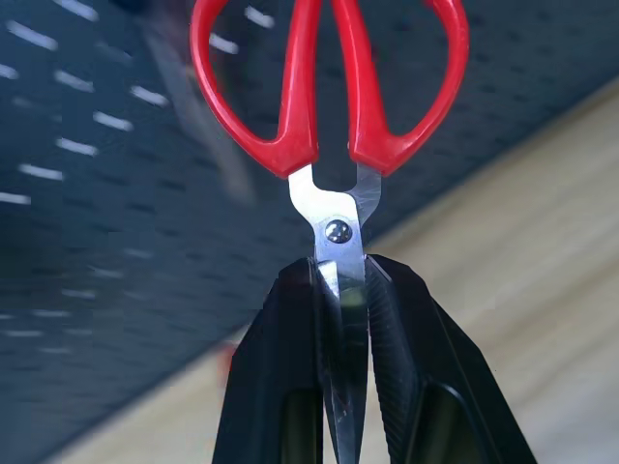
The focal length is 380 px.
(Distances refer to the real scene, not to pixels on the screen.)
Can you estimate how far point (438, 311) is from point (432, 327)?

0.005m

Say whether point (416, 276) sits closer to the lens than point (546, 285) does. Return a boolean.

true

Point (387, 296) — depth?

0.076m

Which is closer: point (538, 142), point (438, 311)?

point (438, 311)

